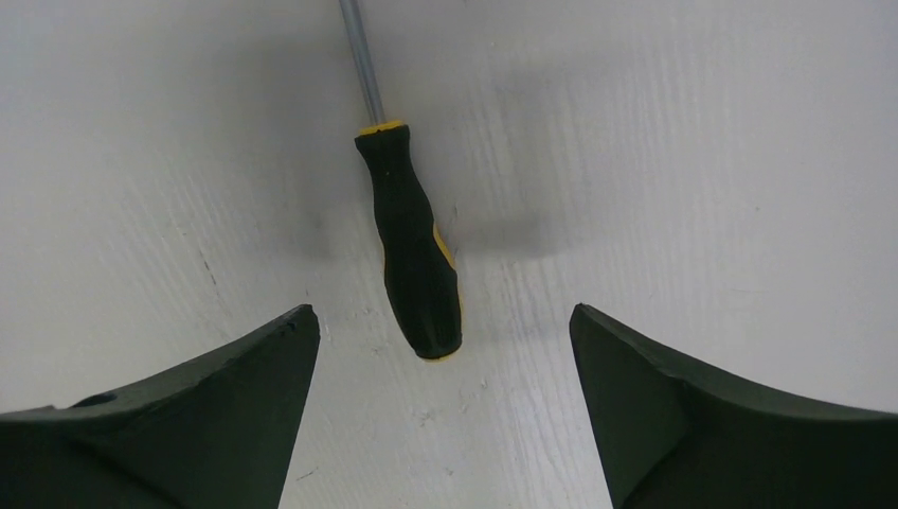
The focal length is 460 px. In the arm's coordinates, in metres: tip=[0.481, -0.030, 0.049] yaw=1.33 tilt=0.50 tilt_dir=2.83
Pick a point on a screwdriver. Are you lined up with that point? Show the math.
Screwdriver: at (419, 264)
Where the gripper would land: (445, 305)
Error right in the picture ≈ -0.008 m
Error up in the picture ≈ 0.015 m
Picture right, in the arm's axes = (cos(yaw), sin(yaw)) = (cos(1.33), sin(1.33)) = (0.238, 0.971)
Picture up, in the arm's axes = (-sin(yaw), cos(yaw)) = (-0.971, 0.238)
Move = error right × picture right + error up × picture up = -0.008 × (0.238, 0.971) + 0.015 × (-0.971, 0.238) = (-0.016, -0.004) m
Target = tip + move = (0.481, -0.030) + (-0.016, -0.004) = (0.465, -0.034) m
Distance to move = √((-0.016)² + (-0.004)²) = 0.016 m
Lined up (within 0.02 m)? 0.016 < 0.02, so yes
